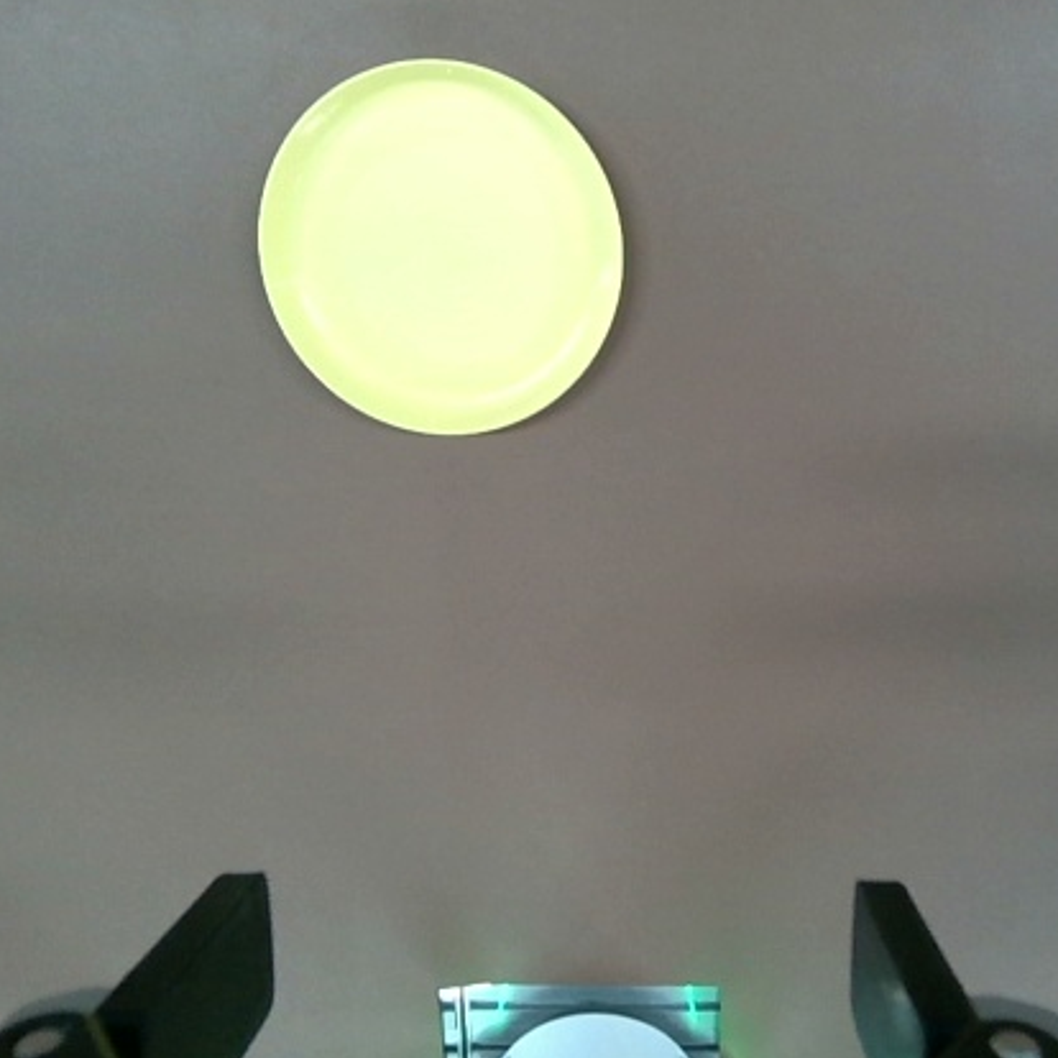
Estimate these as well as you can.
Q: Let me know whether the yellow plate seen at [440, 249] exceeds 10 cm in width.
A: Yes
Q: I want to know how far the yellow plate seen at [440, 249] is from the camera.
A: 51.3 cm
